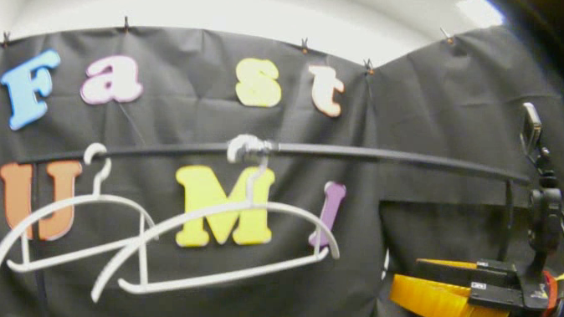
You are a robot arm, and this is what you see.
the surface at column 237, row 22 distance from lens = 99 cm
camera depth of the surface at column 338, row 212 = 97 cm
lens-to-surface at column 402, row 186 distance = 97 cm
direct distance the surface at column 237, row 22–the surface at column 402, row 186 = 96 cm
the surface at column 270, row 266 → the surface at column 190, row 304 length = 31 cm
